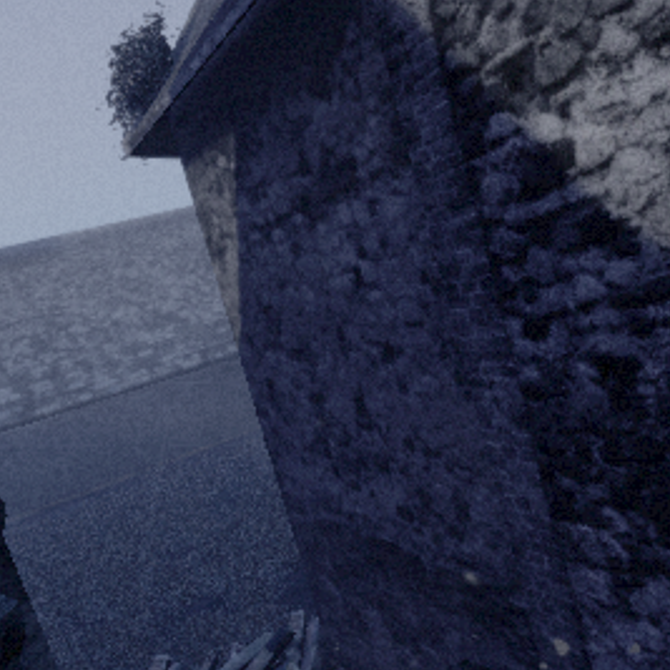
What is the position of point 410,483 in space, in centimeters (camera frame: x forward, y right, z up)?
(689, 66, -130)

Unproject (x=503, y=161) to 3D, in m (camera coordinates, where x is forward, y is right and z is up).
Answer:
(3.58, 0.75, 0.76)

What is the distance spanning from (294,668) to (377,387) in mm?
4675

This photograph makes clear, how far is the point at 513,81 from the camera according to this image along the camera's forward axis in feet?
11.1

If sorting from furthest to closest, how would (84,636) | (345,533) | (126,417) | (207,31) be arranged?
(126,417), (84,636), (345,533), (207,31)

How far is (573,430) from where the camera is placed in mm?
3652

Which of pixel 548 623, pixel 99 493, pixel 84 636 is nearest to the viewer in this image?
pixel 548 623

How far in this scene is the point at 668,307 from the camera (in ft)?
9.69

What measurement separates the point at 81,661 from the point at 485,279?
10990 millimetres

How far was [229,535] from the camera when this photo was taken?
1610 cm

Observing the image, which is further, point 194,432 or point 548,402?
point 194,432

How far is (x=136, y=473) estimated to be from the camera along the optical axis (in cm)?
2589

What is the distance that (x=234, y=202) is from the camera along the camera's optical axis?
8634 millimetres

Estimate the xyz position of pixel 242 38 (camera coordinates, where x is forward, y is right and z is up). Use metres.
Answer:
(7.27, -0.81, 2.60)

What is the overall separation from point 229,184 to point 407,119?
472cm

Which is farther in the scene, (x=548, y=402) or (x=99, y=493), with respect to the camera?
(x=99, y=493)

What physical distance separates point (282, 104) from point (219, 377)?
23245 millimetres

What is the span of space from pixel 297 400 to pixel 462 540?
2870mm

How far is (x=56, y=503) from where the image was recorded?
26565mm

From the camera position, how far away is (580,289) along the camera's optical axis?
3.35 meters

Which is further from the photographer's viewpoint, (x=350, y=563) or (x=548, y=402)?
(x=350, y=563)

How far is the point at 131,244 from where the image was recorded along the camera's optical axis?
3392 cm

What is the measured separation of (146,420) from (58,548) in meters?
8.87
